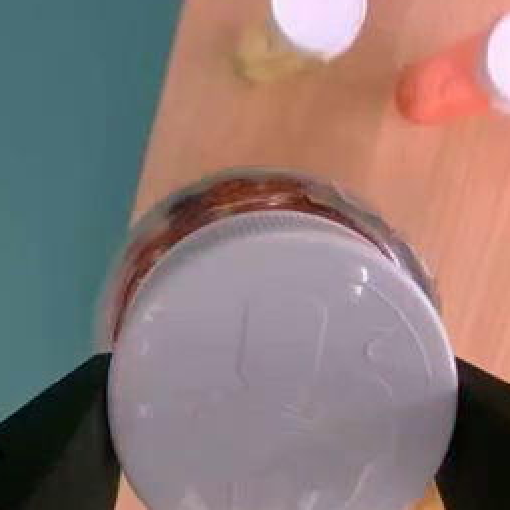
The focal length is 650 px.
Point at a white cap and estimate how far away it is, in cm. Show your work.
Location: (283, 379)
Edge pixels: (129, 305), (430, 477)
Size in the image = sqrt((430 - 129)^2 + (477 - 305)^2) = 347 px
Actual size ≈ 4.9 cm
Distance from the camera = focal length * actual size / size in the image = 650 * 4.9 / 347 = 9.2 cm
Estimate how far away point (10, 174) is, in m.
0.356
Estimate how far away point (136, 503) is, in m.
0.241
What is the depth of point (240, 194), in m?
0.115
